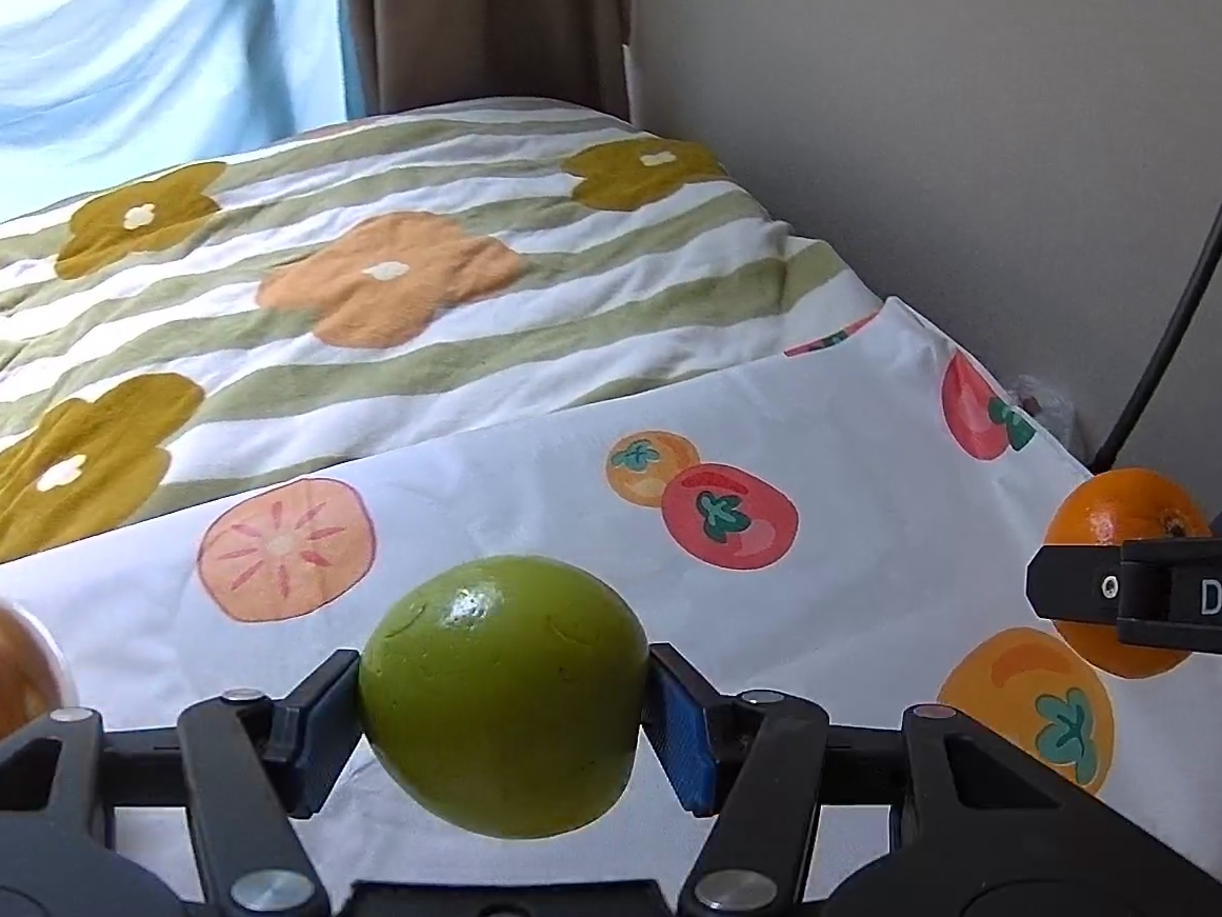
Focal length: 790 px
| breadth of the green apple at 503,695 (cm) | 4.9 |
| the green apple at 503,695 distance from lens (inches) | 4.8 |
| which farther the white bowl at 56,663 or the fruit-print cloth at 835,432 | fruit-print cloth |
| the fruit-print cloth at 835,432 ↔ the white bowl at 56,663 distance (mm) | 363 |
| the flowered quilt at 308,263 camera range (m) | 0.873 |
